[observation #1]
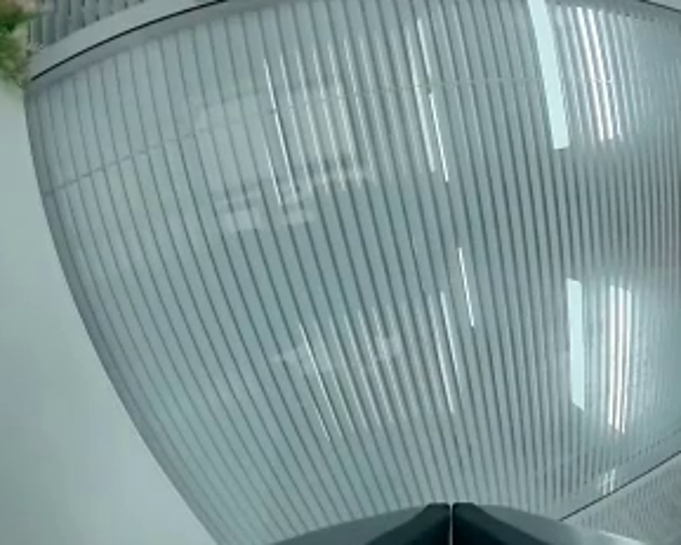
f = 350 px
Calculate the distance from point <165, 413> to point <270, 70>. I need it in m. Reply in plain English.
My estimate is 0.485 m.
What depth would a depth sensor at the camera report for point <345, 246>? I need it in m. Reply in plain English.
Around 0.481 m.
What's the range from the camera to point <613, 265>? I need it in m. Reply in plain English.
0.495 m or so.
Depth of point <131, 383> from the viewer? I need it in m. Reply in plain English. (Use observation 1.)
Around 0.498 m.
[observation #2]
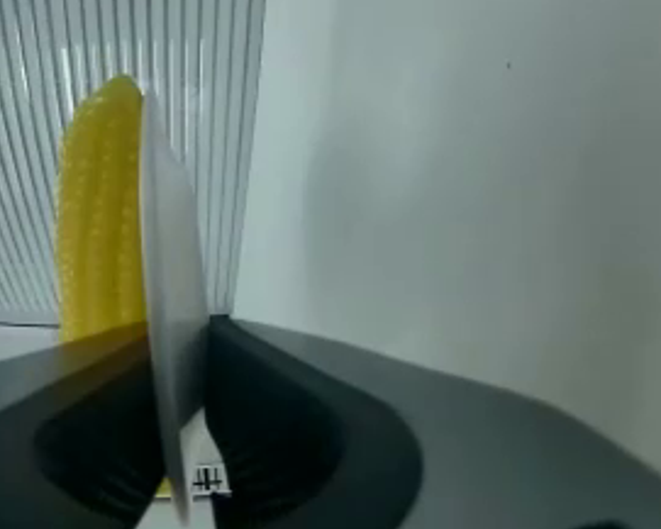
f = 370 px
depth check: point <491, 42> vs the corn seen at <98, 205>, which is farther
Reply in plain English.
Point <491, 42> is further.
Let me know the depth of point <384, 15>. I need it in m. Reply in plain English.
About 0.187 m from the camera.
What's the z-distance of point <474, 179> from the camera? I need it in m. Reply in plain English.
Roughly 0.158 m from the viewpoint.
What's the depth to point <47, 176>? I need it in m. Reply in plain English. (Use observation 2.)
Estimated at 0.423 m.
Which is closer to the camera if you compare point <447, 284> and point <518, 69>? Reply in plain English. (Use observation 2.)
The closer one is point <518, 69>.
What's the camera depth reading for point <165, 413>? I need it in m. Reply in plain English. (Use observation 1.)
I'd say 0.506 m.
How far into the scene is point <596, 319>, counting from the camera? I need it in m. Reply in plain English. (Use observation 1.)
Point <596, 319> sits about 0.510 m away.
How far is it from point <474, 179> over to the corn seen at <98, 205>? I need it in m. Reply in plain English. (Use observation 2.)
Around 0.145 m, point to point.
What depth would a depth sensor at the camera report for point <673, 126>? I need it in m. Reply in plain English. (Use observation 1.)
Looks like 0.455 m.
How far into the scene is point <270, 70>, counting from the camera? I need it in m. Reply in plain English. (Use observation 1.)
0.444 m from the camera.
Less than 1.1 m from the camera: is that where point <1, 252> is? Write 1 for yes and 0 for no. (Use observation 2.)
1
